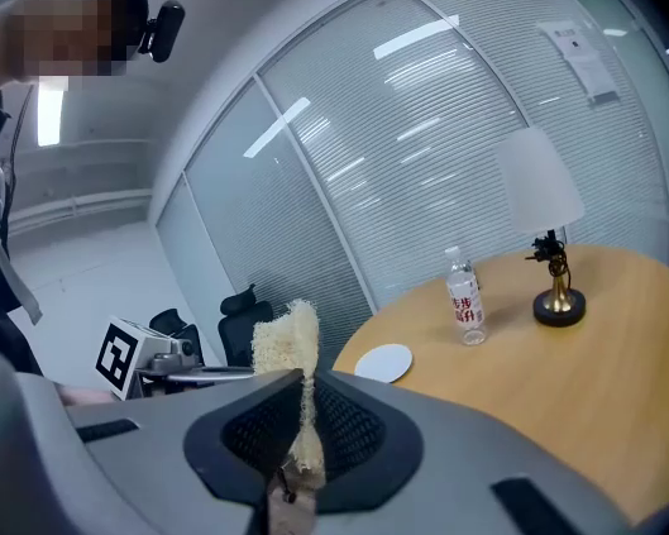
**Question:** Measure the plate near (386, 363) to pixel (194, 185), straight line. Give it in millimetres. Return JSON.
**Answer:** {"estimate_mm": 1923}

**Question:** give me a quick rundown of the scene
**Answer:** A gripper is holding a pale yellow, fibrous loofah-like piece in an office-type room. To the right is a round wooden table with a white disc, a clear plastic bottle and a lamp on it. Behind are glass partitions with blinds, black office chairs and a black-and-white marker cube, with a person partly visible at the left.

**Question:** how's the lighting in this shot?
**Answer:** Bright indoor light, slightly cool.

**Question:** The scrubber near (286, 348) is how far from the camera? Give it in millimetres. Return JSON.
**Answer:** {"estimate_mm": 108}

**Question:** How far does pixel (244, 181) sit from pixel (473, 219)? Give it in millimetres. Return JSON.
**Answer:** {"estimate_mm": 1356}

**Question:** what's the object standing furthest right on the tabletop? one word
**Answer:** Lamp

